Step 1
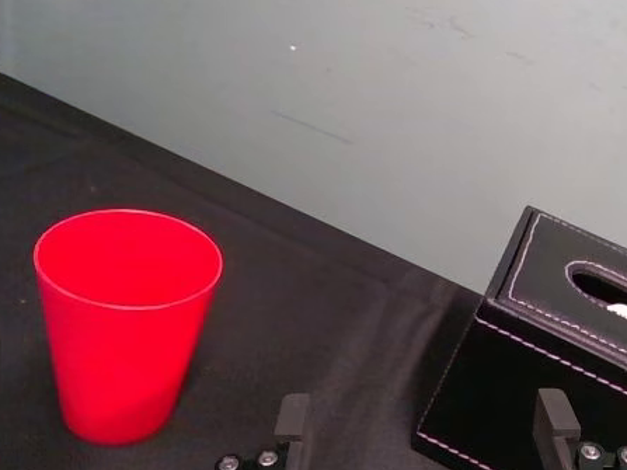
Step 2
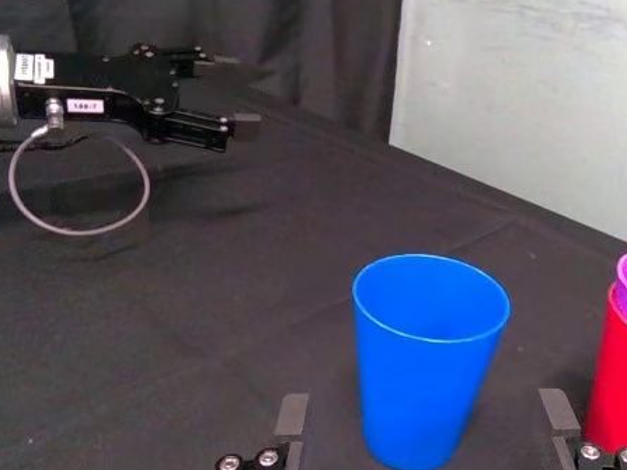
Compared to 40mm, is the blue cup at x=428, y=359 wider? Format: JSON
{"result": true}

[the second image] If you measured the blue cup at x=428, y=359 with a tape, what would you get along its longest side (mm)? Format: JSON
{"result_mm": 95}

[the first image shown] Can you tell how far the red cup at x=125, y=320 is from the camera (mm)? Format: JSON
{"result_mm": 181}

